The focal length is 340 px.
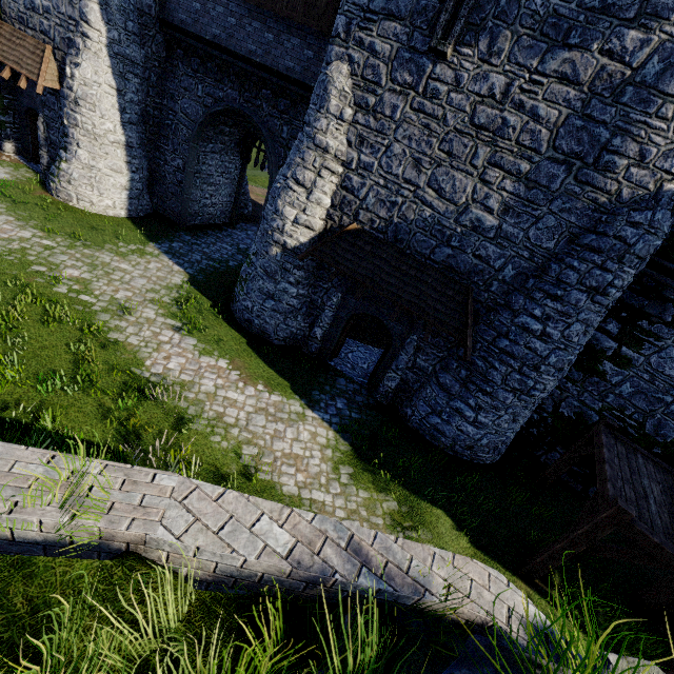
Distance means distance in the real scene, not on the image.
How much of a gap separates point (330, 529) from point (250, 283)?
36.4ft

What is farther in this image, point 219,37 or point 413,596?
point 219,37

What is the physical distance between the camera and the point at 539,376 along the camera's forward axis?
965 cm

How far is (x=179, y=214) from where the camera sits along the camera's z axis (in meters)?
18.3

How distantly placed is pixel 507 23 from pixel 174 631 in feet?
39.5

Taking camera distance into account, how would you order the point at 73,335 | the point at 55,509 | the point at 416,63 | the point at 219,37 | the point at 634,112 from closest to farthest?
the point at 55,509, the point at 634,112, the point at 416,63, the point at 73,335, the point at 219,37

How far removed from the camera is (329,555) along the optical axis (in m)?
2.80

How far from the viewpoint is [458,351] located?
1091cm

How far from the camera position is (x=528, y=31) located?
7.83 m

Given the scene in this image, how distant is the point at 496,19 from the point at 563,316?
742 cm

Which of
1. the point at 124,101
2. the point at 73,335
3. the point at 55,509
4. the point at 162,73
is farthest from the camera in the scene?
the point at 162,73

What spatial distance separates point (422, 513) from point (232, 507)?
7.64 meters

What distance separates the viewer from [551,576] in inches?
342

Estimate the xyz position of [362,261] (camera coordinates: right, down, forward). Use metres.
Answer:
(0.83, -2.41, 10.80)

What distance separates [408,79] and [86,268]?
41.4 feet

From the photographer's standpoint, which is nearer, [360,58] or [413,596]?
[413,596]

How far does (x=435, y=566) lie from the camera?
10.1ft

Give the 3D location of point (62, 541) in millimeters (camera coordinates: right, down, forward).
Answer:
(-2008, 1499, 2467)

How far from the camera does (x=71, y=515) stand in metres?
2.37

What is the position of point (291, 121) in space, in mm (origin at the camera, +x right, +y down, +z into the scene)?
(-1929, -9067, 14188)

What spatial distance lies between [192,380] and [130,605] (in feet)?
28.3

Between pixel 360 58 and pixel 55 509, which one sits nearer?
pixel 55 509

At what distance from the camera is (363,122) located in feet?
32.8
